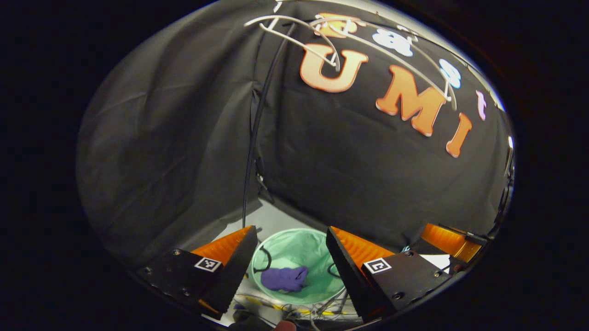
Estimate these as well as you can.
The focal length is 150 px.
### depth from camera for the spot at pixel (283, 154)
Answer in a sentence.
I'd estimate 1.048 metres.

### Which is further into the scene, the spot at pixel (198, 118) or the spot at pixel (232, 183)? Answer in a sentence.
The spot at pixel (232, 183) is further.

### Which is at less depth: the spot at pixel (365, 268) or the spot at pixel (252, 88)? Tell me briefly.
The spot at pixel (365, 268), I think.

### How far away from the viewer does the spot at pixel (394, 96) sit? Answer in a sentence.
The camera is 0.575 metres from the spot at pixel (394, 96).

### Estimate the distance between the camera and the spot at pixel (218, 155). Tell me briefly.
Somewhere near 0.729 metres.

### Determine the distance from the spot at pixel (198, 118) to the spot at pixel (252, 88). Answer in a sentence.
It comes to 0.359 metres.

### Estimate the true distance between the spot at pixel (365, 268) and the spot at pixel (218, 155). Answer in a sentence.
That's roughly 0.820 metres.

